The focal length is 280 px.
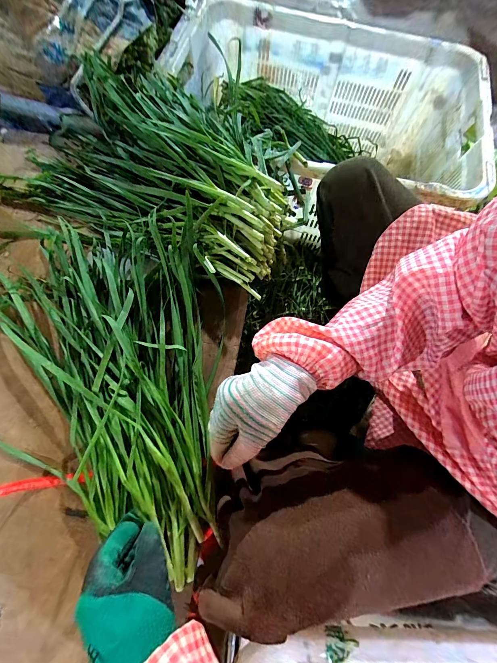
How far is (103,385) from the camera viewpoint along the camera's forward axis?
1.132 ft

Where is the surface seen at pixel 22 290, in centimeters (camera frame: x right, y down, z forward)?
(-32.9, -5.9, 41.3)

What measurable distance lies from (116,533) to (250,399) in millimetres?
187

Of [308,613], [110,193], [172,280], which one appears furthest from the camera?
[110,193]

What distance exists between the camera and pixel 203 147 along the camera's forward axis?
410 millimetres

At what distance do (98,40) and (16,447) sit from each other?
2.259 feet

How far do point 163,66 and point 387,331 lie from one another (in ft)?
2.230

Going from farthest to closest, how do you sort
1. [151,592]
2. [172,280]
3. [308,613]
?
[172,280], [308,613], [151,592]

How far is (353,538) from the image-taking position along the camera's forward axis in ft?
0.919

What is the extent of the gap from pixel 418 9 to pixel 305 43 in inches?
58.59

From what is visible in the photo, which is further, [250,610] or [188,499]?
[188,499]

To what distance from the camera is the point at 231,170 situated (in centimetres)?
40.8

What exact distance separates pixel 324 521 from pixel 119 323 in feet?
1.080

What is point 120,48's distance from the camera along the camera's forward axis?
50.6 cm

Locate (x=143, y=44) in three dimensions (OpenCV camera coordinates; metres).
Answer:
(-0.202, -0.553, 0.545)

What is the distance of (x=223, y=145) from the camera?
417 mm

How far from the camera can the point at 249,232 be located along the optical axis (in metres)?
0.403

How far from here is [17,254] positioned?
0.435 m

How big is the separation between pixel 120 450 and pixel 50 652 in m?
0.211

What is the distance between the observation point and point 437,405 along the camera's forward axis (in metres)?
0.378

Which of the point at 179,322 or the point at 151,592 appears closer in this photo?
the point at 151,592

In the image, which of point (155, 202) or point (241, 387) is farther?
point (155, 202)

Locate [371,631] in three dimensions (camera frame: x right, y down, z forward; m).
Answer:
(0.140, 0.341, 0.321)
